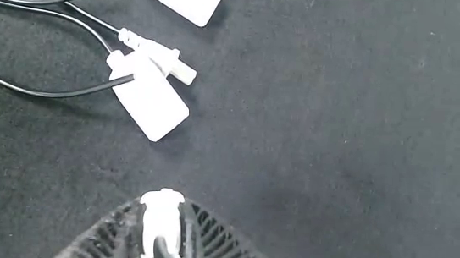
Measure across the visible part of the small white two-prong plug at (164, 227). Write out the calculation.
Physical size: about 1.2 cm
Edges: (143, 227), (181, 227)
Apparent size = 181 - 143 = 38 px
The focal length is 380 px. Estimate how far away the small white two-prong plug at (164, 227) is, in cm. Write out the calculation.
Depth = focal length * physical size / apparent size = 380 * 1.2 / 38 = 12.0 cm
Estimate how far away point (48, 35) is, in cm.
23.3
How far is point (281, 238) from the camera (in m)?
0.26
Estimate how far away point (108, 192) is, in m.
0.24
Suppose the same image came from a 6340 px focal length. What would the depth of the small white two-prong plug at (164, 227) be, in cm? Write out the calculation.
Depth = focal length * physical size / apparent size = 6340 * 1.2 / 38 = 200.2 cm
